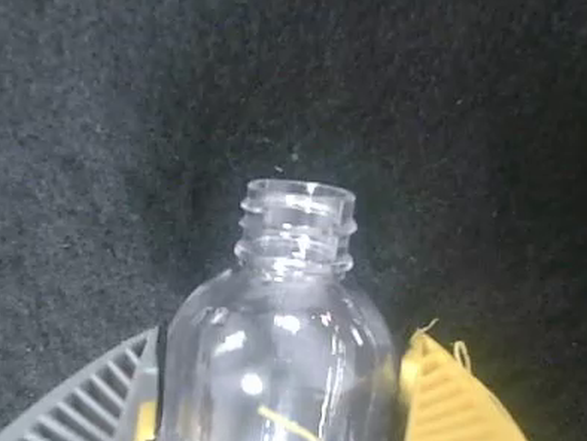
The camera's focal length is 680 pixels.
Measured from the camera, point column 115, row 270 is 6 in away.
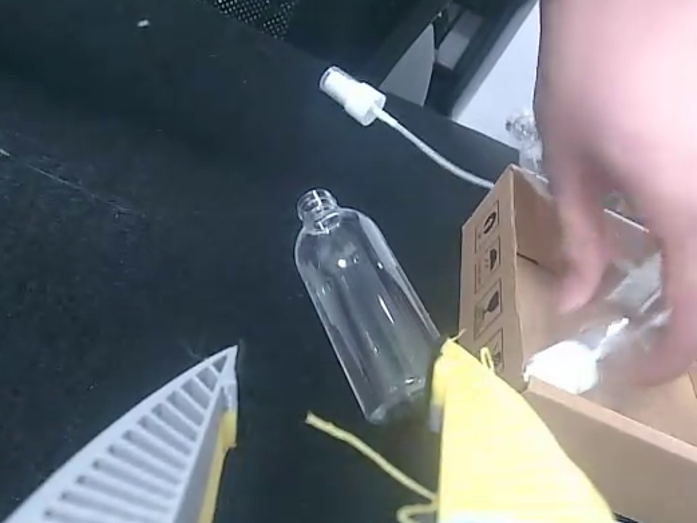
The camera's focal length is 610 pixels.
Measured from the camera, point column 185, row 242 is 11 in away.
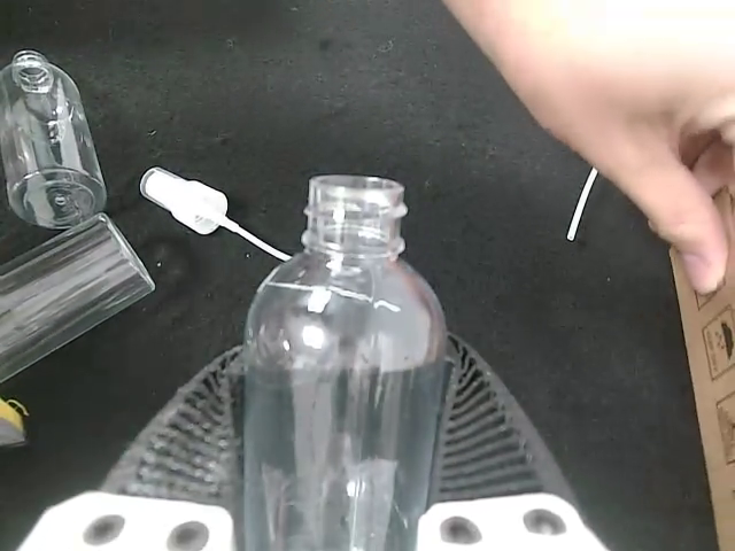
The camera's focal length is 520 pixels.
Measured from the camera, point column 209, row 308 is 10 in away.
